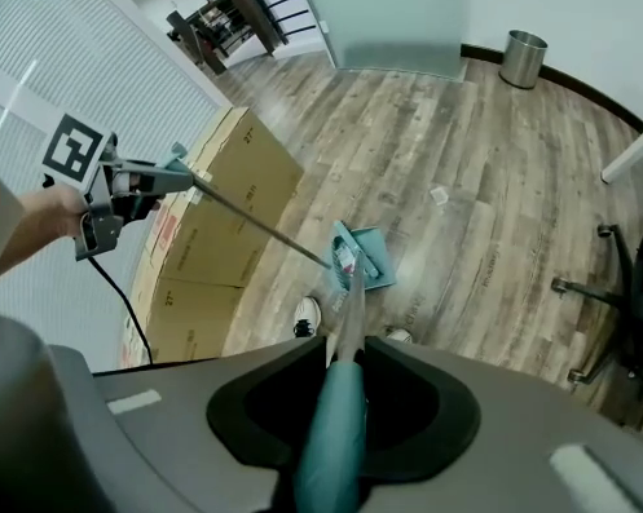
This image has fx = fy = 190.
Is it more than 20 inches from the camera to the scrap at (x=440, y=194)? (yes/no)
Yes
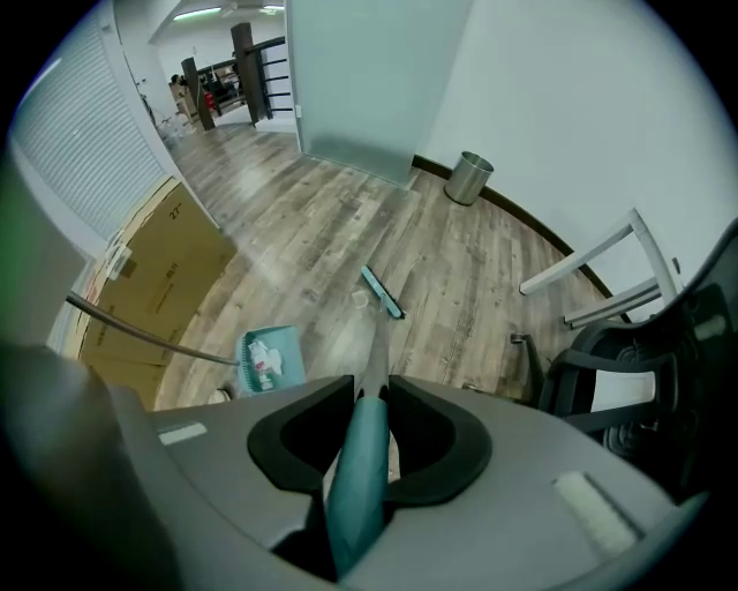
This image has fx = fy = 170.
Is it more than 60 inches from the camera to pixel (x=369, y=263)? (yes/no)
No
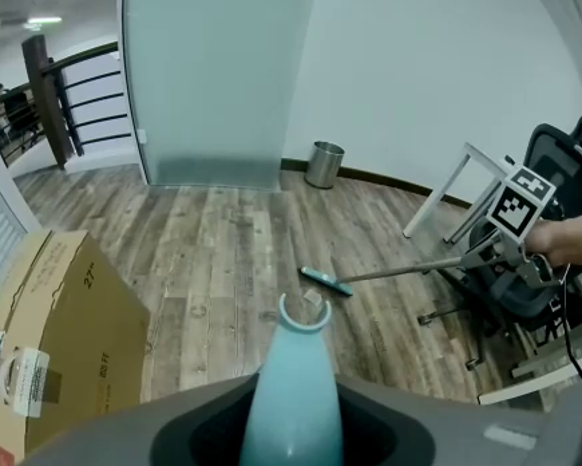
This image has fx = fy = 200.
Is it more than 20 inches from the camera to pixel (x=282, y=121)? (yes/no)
Yes
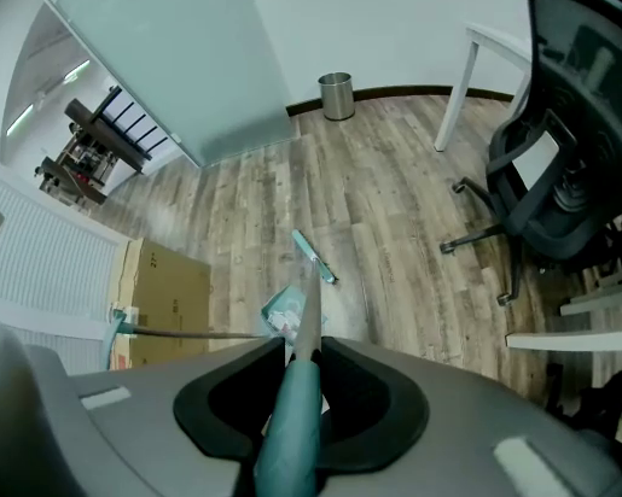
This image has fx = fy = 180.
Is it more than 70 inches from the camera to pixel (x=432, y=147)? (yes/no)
No
